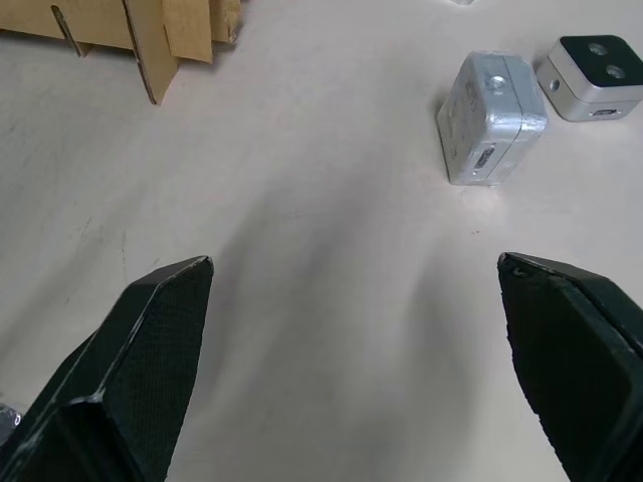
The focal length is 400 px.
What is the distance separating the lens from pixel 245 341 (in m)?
0.132

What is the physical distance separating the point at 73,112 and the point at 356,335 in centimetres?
15.5

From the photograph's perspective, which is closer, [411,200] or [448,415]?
[448,415]

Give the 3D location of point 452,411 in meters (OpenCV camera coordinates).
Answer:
(0.044, 0.055, 0.125)

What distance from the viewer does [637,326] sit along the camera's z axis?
6.2cm

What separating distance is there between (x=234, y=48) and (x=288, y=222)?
0.356ft

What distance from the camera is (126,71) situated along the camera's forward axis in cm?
18.9

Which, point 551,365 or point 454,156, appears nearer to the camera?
point 551,365

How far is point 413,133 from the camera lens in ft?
0.624

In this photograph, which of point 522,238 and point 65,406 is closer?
point 65,406

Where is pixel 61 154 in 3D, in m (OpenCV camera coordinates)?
(-0.105, -0.035, 0.163)

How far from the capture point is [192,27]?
177 mm

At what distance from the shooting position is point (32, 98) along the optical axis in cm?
17.6

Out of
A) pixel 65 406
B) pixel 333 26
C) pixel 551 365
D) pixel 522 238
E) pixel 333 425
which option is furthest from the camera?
pixel 333 26

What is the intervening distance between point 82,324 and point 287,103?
128 millimetres

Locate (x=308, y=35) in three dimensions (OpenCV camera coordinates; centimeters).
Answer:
(-0.3, -11.2, 21.9)

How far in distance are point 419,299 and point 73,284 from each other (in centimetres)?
12.2

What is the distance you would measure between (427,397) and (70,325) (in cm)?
11.9

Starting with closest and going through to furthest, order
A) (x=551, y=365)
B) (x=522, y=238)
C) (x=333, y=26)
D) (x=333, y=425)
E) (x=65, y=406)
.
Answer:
(x=65, y=406), (x=551, y=365), (x=333, y=425), (x=522, y=238), (x=333, y=26)

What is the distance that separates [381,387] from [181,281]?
7.9 cm

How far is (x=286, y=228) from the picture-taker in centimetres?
15.7

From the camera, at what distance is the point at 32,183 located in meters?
0.155

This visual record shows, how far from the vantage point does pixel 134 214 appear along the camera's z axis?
15.3 centimetres
